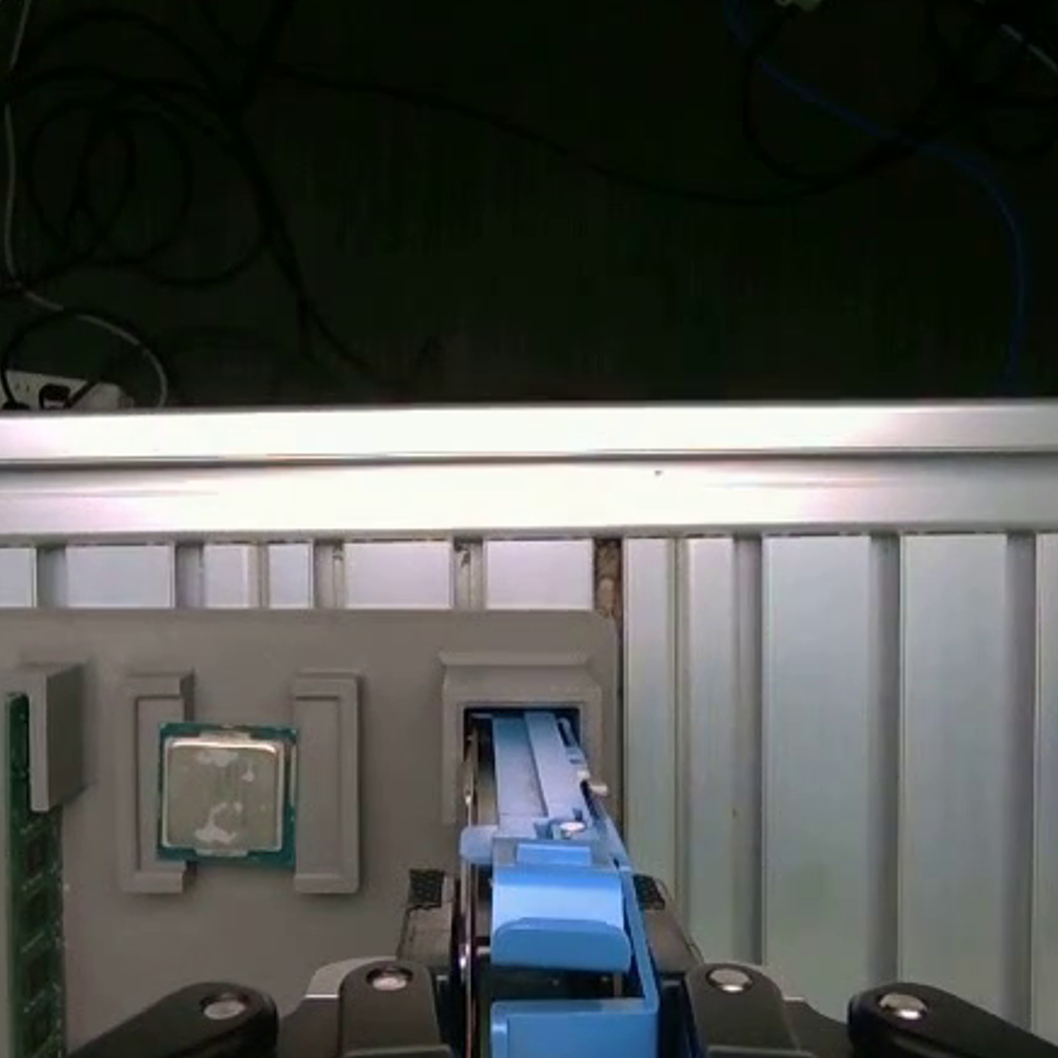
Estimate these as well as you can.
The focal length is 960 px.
So which is further, the processor chip seen at (224, 794) or the disk seen at (532, 785)? Answer in a sentence. The processor chip is further away.
The memory stick seen at (23, 882) — depth? Answer in a sentence. I'd estimate 0.248 m.
Distance from the processor chip seen at (224, 794) to the grey tray seen at (372, 653)? Tell me briefly. Roughly 0.054 m in a straight line.
